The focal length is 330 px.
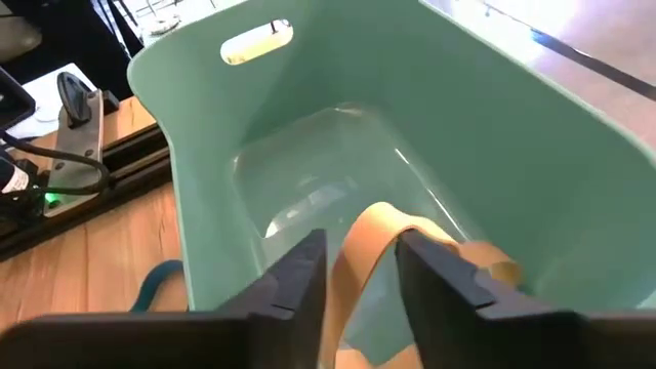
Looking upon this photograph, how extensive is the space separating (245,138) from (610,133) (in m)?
0.265

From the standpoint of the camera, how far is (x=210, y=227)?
21.9 cm

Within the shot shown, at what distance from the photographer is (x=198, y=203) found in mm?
220

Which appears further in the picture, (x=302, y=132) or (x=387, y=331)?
(x=302, y=132)

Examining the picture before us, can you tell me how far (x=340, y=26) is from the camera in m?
0.264

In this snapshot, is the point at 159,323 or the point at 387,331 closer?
the point at 159,323

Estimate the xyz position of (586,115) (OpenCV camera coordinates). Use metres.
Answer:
(0.092, -0.026, 0.120)

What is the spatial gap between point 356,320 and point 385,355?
0.026 metres

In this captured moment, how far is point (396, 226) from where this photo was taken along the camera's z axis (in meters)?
0.104

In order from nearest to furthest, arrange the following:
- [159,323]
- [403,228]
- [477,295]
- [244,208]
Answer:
[159,323] → [477,295] → [403,228] → [244,208]

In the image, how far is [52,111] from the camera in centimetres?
41.9

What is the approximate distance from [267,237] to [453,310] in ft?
0.677

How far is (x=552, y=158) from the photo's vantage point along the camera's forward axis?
14.2 centimetres

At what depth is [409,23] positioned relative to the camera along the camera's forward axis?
8.18 inches

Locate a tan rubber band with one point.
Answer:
(371, 244)

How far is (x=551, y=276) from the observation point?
0.511ft

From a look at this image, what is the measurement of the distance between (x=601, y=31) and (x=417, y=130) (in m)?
2.014

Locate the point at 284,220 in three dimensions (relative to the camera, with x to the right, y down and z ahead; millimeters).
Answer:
(-40, 28, 262)
